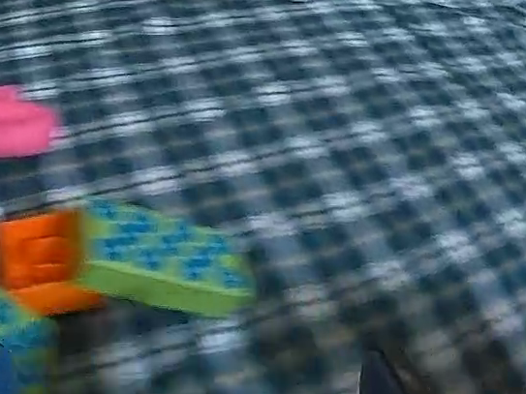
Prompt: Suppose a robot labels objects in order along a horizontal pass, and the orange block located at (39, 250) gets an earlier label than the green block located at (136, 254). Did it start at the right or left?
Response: left

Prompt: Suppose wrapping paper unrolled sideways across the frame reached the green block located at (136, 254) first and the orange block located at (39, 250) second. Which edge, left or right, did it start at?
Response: right

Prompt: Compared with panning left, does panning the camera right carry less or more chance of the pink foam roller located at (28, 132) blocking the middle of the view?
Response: less

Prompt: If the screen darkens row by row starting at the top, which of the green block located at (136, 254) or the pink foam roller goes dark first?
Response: the pink foam roller

